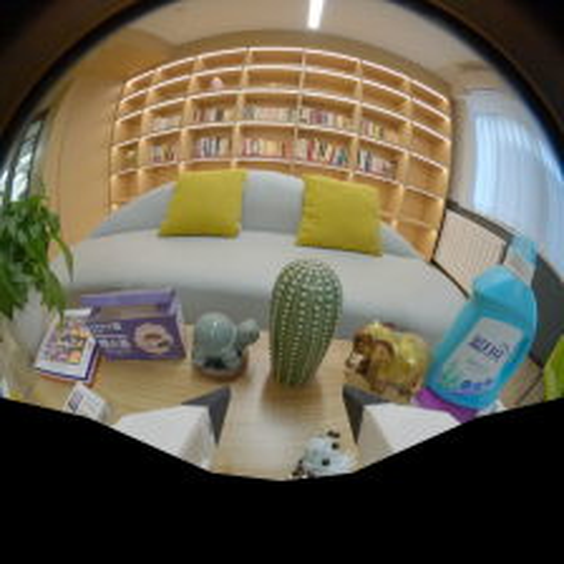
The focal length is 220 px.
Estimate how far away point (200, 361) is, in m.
0.281
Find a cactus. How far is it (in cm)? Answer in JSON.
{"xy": [305, 303], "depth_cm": 22.4}
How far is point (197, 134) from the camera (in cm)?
190.5
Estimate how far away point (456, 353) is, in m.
0.218
